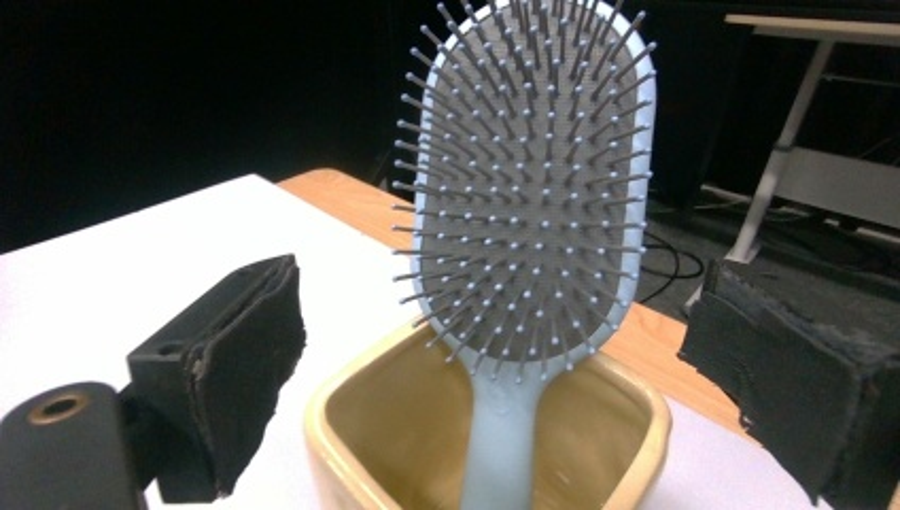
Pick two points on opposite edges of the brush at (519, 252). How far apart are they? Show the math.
Real size: about 6.2 cm
Edge pixels: (415, 244), (637, 262)
Size in the image = sqrt((637 - 415)^2 + (262 - 244)^2) = 223 px
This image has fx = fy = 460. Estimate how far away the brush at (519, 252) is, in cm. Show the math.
Distance = focal length * real size / size in the image = 460 * 6.2 / 223 = 12.8 cm
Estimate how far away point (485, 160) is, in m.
0.12
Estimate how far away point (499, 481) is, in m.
0.15
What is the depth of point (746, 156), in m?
1.44
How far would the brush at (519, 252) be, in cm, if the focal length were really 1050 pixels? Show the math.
Distance = focal length * real size / size in the image = 1050 * 6.2 / 223 = 29.2 cm
